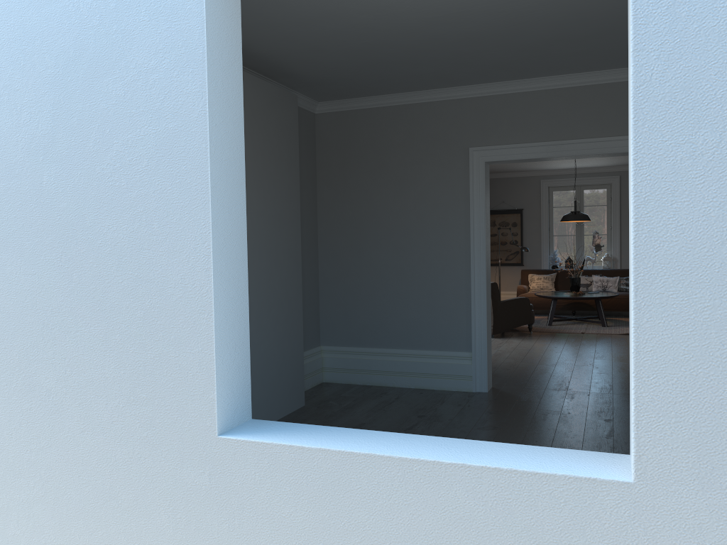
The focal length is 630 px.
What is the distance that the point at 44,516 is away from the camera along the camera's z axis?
222 cm

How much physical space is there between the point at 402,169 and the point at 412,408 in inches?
86.7

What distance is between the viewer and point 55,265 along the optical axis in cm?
215

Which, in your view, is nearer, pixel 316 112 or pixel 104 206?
pixel 104 206

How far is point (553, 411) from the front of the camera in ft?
16.3

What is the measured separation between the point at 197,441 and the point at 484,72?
4.10 meters

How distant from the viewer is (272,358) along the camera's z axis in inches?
190

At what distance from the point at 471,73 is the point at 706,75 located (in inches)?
154

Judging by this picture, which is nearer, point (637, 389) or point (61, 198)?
point (637, 389)

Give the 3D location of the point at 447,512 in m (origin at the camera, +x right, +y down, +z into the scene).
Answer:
(0.22, 0.65, 1.68)

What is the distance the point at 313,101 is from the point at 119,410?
444cm

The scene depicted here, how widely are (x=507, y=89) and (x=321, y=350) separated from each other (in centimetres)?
300

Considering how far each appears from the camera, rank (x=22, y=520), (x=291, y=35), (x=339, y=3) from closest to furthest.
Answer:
(x=22, y=520)
(x=339, y=3)
(x=291, y=35)

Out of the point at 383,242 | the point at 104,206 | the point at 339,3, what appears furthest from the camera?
the point at 383,242

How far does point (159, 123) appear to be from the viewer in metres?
1.97

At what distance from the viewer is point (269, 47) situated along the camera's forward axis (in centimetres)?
439

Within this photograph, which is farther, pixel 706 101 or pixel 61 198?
pixel 61 198

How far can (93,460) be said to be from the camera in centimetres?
213

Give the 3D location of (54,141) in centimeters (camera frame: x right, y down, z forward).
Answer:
(-105, -43, 213)

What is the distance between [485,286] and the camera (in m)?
5.64

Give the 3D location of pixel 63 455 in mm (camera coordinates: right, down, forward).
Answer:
(-1038, 649, 2178)

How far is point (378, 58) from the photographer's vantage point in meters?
4.70

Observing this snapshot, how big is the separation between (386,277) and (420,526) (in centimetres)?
432
